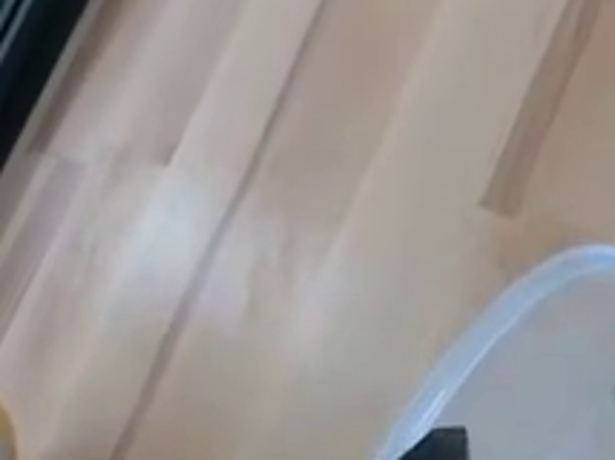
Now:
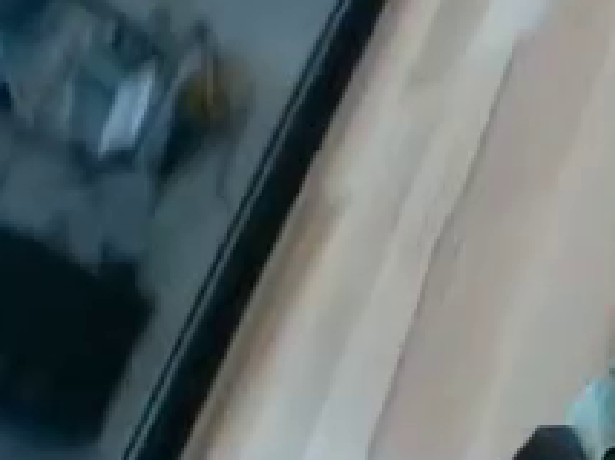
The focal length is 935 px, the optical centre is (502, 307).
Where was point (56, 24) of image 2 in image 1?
out of view
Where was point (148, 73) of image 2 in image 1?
out of view
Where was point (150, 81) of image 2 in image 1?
out of view
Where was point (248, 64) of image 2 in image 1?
out of view
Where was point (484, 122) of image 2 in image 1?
out of view
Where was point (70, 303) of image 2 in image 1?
out of view
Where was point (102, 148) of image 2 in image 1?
out of view
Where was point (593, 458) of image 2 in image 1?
on the gripper
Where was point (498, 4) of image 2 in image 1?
out of view
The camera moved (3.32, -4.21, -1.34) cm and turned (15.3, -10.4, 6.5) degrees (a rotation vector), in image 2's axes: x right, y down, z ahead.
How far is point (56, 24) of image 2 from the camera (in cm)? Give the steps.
Match in image 1: out of view, so can't triangulate
Depth by eye ≈ 323.9 cm
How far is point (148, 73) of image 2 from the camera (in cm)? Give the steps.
Match in image 1: out of view, so can't triangulate
Depth by eye ≈ 318.7 cm
